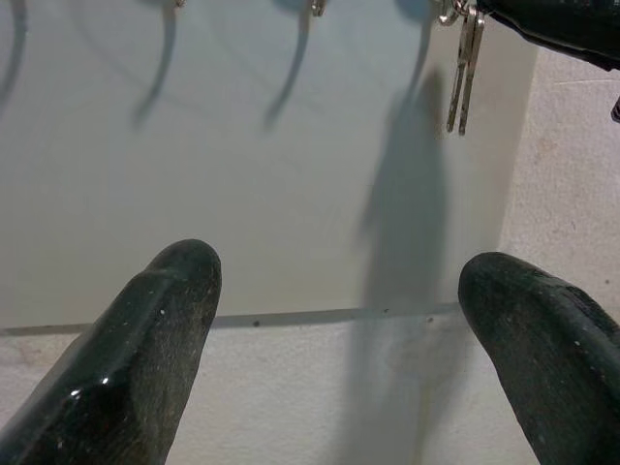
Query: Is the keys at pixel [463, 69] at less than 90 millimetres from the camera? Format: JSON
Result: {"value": false}
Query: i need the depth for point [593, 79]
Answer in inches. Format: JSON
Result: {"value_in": 8.2}
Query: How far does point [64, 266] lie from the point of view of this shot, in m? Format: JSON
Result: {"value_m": 0.207}
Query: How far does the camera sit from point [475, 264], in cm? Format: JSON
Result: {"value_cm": 9.5}
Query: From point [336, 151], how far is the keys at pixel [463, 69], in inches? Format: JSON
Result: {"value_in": 3.0}
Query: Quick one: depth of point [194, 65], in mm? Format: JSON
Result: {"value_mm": 178}
